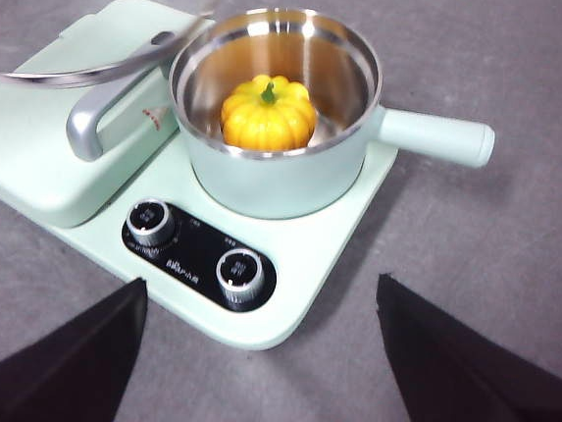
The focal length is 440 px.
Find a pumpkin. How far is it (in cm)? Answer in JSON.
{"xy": [268, 113], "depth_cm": 35.3}
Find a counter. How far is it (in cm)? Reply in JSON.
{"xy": [487, 245], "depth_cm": 39.1}
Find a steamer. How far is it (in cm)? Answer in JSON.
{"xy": [278, 182], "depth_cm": 30.8}
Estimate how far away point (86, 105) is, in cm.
34.0
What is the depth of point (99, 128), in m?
0.359
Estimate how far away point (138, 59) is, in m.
0.349
